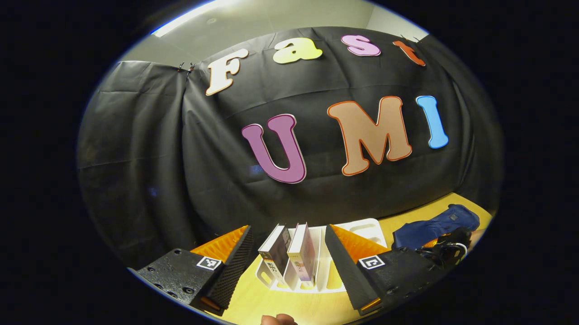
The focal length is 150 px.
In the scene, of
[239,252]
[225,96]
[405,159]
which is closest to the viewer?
[239,252]

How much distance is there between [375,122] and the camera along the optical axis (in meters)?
0.45

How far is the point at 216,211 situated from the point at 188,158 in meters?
0.35

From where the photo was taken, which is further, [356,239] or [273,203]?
[273,203]

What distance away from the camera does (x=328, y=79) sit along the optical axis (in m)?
0.48

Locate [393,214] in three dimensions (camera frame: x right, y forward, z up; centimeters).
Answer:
(51.8, 53.7, -27.8)

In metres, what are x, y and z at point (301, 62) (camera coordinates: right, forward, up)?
(0.056, 0.506, 0.539)

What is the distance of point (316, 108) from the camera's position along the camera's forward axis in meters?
0.51

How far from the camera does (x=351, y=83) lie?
45.7 cm

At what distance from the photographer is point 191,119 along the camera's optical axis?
65.1 cm

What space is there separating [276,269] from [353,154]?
0.48 metres

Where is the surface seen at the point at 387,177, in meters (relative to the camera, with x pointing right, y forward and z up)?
(0.399, 0.483, -0.057)

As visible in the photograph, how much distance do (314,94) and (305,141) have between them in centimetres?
22.5

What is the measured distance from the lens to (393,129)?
42.6cm

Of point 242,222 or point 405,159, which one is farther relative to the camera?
point 242,222

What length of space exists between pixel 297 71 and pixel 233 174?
0.64 m

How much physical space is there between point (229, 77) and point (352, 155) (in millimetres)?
783

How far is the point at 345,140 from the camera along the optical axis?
490 millimetres

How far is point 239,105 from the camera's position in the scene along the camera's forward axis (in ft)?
2.03

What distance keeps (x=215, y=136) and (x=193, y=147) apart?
143mm

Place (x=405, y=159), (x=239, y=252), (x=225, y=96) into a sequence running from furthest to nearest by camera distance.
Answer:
(x=225, y=96) → (x=405, y=159) → (x=239, y=252)

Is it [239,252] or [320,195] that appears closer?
[239,252]

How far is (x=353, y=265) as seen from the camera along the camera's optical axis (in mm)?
62
